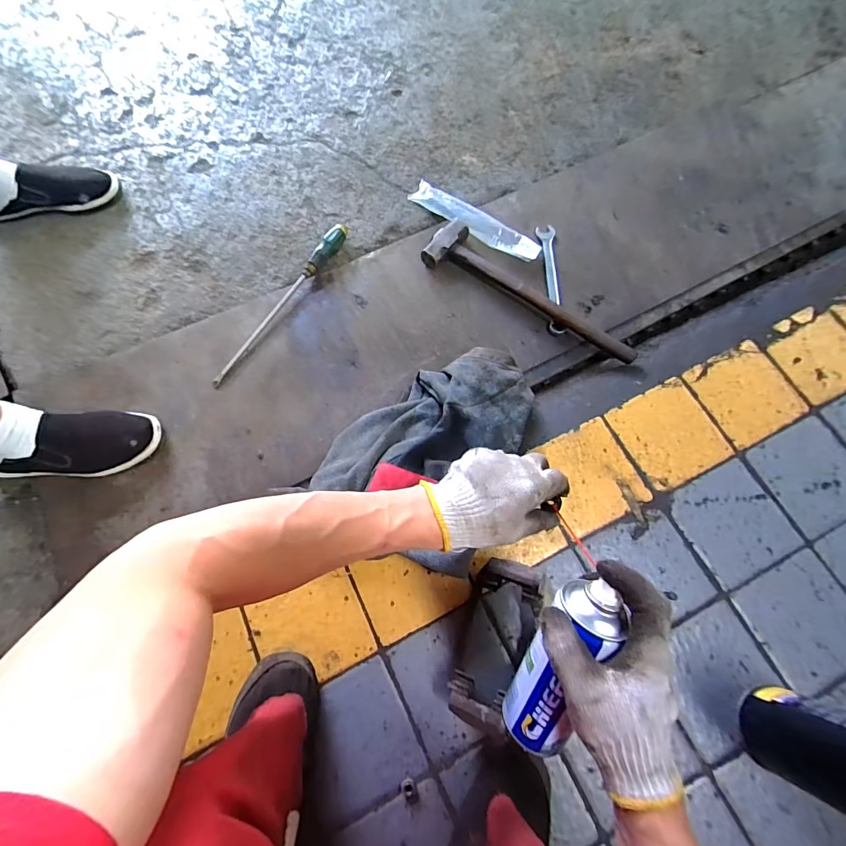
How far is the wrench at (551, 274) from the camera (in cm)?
77.9
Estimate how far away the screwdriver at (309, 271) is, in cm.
75.6
